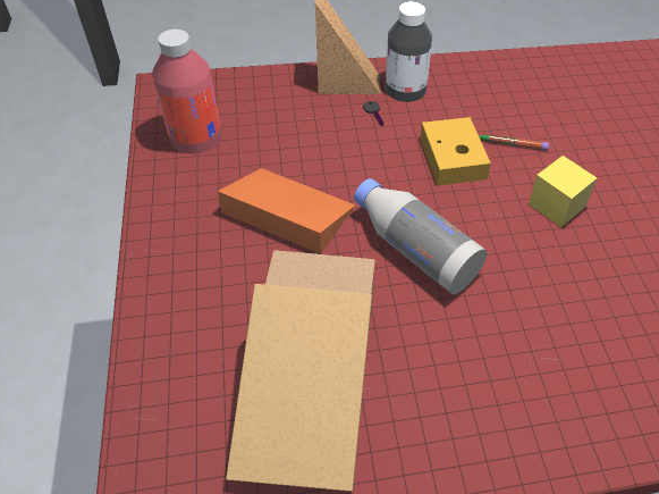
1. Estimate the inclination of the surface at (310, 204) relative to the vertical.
66°
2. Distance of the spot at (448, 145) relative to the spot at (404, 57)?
13 cm
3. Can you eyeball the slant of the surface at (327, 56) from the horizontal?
90°
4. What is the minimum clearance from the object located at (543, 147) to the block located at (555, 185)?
5 cm
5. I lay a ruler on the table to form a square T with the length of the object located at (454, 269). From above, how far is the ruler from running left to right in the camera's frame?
40°
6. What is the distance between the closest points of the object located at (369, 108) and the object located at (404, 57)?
2 cm
